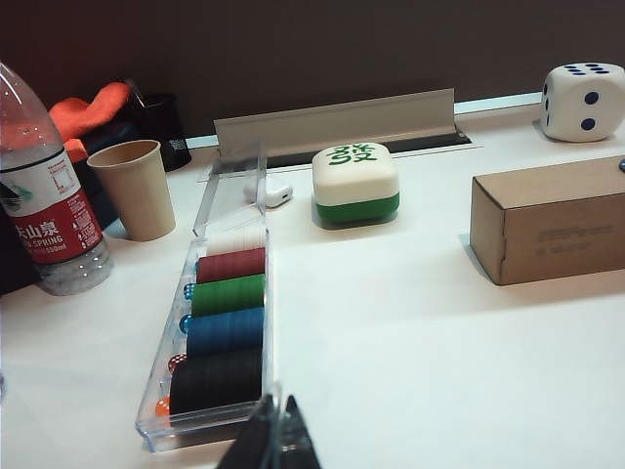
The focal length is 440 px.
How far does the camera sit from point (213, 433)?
265 millimetres

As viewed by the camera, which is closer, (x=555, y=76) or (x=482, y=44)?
(x=555, y=76)

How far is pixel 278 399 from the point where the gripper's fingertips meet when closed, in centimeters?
19.0

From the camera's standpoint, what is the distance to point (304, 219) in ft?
1.60

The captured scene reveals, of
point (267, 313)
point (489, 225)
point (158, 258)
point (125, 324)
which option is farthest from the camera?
point (158, 258)

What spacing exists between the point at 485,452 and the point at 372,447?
5.9 centimetres

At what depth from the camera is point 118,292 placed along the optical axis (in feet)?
1.35

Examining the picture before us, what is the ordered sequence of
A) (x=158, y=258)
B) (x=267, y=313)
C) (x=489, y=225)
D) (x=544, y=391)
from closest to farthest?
(x=544, y=391) → (x=267, y=313) → (x=489, y=225) → (x=158, y=258)

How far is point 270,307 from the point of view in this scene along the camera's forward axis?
14.16 inches

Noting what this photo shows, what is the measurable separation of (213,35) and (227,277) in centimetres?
46.2

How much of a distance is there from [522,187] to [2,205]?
42.8 centimetres

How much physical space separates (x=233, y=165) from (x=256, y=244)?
0.27 metres

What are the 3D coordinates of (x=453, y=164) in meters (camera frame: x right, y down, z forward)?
(0.168, -0.090, 0.561)

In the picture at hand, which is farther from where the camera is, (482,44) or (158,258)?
(482,44)

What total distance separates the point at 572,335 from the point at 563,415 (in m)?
0.07

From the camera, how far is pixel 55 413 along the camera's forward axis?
297 mm

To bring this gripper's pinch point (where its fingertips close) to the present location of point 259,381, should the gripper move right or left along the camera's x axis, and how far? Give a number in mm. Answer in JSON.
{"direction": "left", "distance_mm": 26}

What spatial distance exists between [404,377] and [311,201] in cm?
27.9

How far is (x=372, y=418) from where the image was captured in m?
0.26

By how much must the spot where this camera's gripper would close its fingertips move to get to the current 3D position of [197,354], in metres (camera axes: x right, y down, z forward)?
(-0.069, 0.037, 0.187)

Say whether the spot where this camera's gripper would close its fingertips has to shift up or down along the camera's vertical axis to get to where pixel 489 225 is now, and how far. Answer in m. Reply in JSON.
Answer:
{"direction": "up", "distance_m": 0.046}

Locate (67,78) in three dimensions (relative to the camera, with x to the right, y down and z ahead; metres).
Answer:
(-0.392, -0.244, 0.691)

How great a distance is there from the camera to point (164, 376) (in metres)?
0.28

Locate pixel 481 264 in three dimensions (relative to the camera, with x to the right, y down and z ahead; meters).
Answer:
(0.135, 0.024, 0.374)

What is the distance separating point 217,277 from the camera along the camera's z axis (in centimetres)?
34.7

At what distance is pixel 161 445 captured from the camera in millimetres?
263

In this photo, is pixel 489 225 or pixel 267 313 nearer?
pixel 267 313
